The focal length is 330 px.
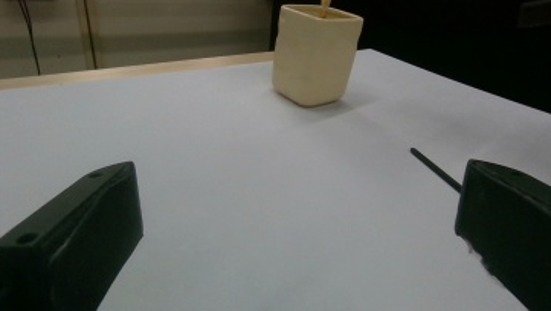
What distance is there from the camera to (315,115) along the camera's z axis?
0.412 meters

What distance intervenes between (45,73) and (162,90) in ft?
3.835

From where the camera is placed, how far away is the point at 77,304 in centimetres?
6.0

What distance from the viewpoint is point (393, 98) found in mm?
494

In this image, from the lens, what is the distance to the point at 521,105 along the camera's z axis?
54.2 cm

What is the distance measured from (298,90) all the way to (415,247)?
235 millimetres

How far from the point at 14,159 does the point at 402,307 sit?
0.308m

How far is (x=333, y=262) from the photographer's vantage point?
221 mm

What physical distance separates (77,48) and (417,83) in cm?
131.1

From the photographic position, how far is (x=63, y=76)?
0.456m

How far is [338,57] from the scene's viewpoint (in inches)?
15.71

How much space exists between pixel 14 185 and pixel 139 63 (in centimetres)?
141.1

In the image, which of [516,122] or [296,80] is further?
[516,122]

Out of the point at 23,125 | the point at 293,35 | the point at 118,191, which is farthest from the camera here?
the point at 293,35

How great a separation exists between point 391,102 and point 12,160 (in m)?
0.444

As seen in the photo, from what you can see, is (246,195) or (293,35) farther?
(293,35)

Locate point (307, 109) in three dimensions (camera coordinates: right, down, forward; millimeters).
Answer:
(40, -59, 423)

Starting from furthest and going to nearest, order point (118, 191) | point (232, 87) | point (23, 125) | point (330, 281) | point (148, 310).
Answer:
point (232, 87) → point (23, 125) → point (330, 281) → point (148, 310) → point (118, 191)

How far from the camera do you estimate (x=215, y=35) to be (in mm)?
1693

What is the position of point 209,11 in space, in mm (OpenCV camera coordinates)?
(-323, -710, 1605)

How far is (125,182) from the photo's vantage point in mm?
76

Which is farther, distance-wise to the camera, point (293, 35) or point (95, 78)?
point (95, 78)

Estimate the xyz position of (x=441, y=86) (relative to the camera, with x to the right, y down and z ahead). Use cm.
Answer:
(28.7, -12.0, 57.7)
